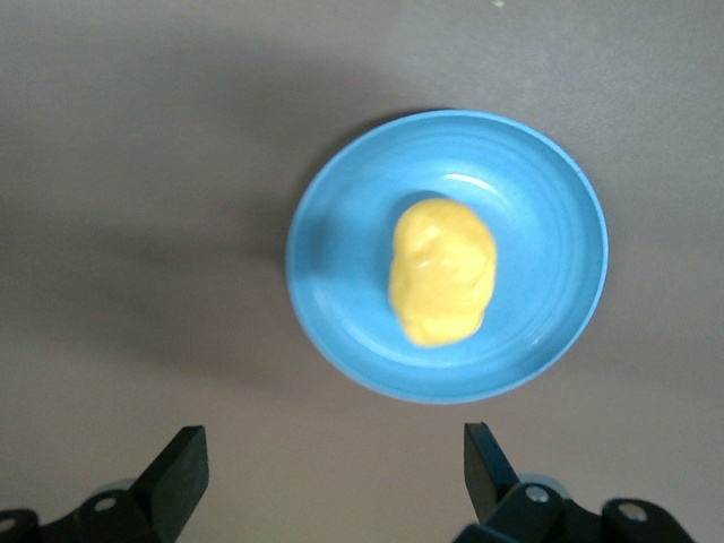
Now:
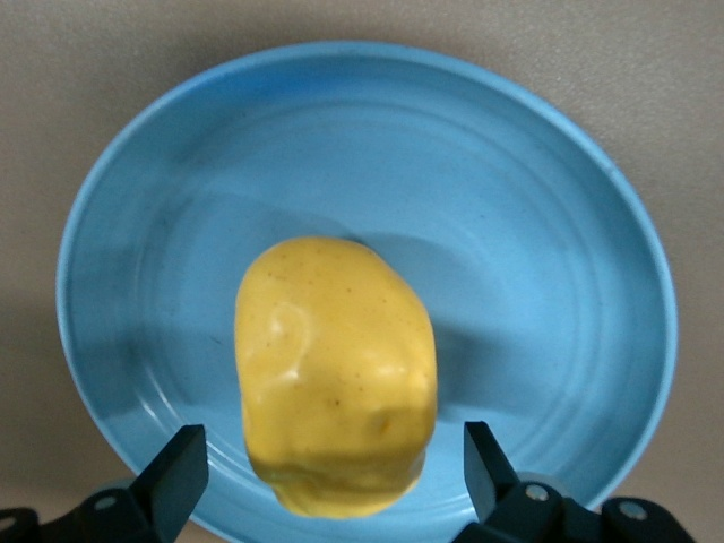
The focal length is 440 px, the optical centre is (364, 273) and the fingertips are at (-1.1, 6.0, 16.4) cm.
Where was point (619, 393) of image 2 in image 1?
[582, 286]
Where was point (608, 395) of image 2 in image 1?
[576, 287]
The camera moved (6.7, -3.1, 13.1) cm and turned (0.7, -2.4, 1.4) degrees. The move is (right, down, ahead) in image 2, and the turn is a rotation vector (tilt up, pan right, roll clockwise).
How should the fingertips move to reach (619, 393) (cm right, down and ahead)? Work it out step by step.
In image 1: (582, 286)
Lens distortion: small
With the camera's turn undone = (582, 286) rotated by (-0.7, 2.4, -1.4) degrees = (606, 286)
Disparity in y = 286 - 393 = -107 px
Pixels from centre = 286 - 273 = 13 px
Depth = (focal length * move down - pixels from centre * move ahead) / disparity = (440 * (-3.1) - 13 * 13.1) / (-107) = (-1364 - 170.3) / (-107) = -1534.3 / (-107) = 14.3 cm
Right of the camera = (x - centre x) * depth / focal length = (619 - 364) * 14.3 / 440 = 8.3 cm
Down from the camera = (y - centre y) * depth / focal length = (393 - 273) * 14.3 / 440 = 3.9 cm
Offset = (right, down, depth) - fingertips = (8.3, 3.9, 14.3) - (-1.1, 6.0, 16.4) = (9.4, -2.1, -2.1) cm
Between the fingers? no
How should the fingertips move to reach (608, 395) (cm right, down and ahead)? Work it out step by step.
In image 1: (576, 287)
Lens distortion: small
With the camera's turn undone = (576, 287) rotated by (-0.7, 2.4, -1.4) degrees = (600, 287)
Disparity in y = 287 - 395 = -108 px
Pixels from centre = 287 - 273 = 14 px
Depth = (focal length * move down - pixels from centre * move ahead) / disparity = (440 * (-3.1) - 14 * 13.1) / (-108) = (-1364 - 183.4) / (-108) = -1547.4 / (-108) = 14.3 cm
Right of the camera = (x - centre x) * depth / focal length = (608 - 364) * 14.3 / 440 = 7.9 cm
Down from the camera = (y - centre y) * depth / focal length = (395 - 273) * 14.3 / 440 = 4.0 cm
Offset = (right, down, depth) - fingertips = (7.9, 4.0, 14.3) - (-1.1, 6.0, 16.4) = (9.0, -2.0, -2.1) cm
Between the fingers? no
